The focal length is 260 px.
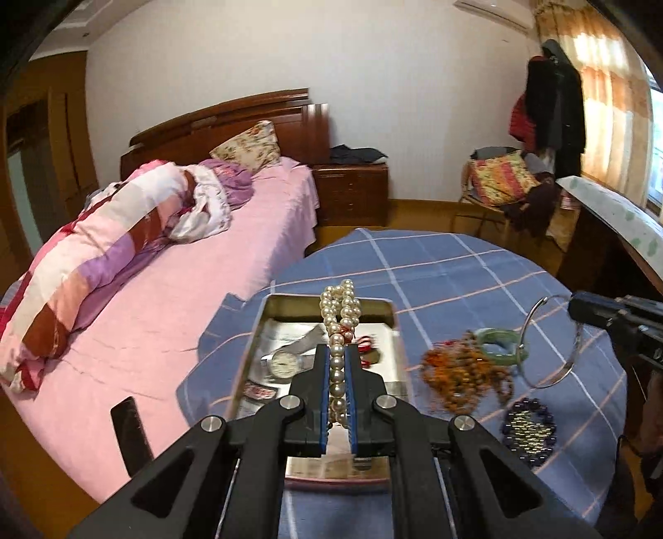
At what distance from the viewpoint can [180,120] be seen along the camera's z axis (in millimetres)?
1525

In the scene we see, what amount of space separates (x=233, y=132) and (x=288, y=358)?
1943mm

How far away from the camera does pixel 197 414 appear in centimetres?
28.1

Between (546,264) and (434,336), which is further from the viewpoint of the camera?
(546,264)

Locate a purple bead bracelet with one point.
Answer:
[528,431]

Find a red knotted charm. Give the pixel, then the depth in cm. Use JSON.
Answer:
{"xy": [367, 344], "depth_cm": 28.3}

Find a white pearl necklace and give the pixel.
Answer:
(342, 309)

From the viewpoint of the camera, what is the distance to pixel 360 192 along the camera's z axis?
1726 mm

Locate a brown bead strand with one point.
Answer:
(460, 373)

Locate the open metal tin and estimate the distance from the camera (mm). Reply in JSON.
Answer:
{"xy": [390, 309], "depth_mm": 289}

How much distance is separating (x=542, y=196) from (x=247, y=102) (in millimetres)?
2095

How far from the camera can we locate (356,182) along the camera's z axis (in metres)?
1.683

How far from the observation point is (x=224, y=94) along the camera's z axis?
1525mm

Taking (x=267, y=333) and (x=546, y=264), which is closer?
(x=267, y=333)

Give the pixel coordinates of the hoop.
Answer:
(547, 344)

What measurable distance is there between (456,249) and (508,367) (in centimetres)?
27.4

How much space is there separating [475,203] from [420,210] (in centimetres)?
91.0

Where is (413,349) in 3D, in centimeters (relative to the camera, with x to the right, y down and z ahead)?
(9.6, 7.6, 28.9)

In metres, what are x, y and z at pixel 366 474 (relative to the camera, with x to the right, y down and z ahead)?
(0.027, 0.158, 0.170)

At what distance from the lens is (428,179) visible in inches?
79.33

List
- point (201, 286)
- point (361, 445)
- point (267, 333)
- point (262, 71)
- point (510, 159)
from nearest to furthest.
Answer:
point (361, 445) → point (267, 333) → point (201, 286) → point (510, 159) → point (262, 71)

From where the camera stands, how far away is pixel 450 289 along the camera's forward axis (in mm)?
366

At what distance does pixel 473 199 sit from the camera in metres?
1.268
